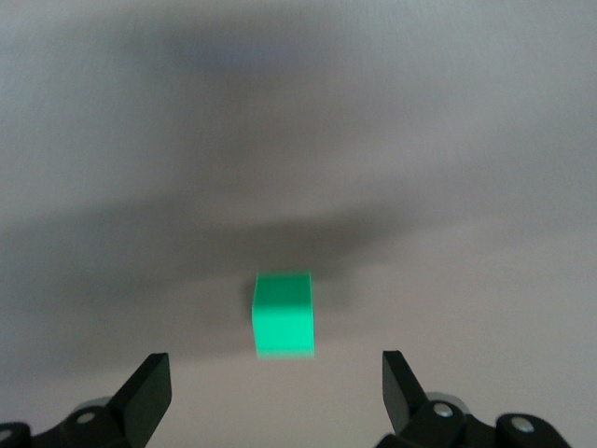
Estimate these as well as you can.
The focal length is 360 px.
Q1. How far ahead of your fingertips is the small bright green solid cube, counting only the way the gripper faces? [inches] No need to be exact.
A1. Approx. 2 inches.

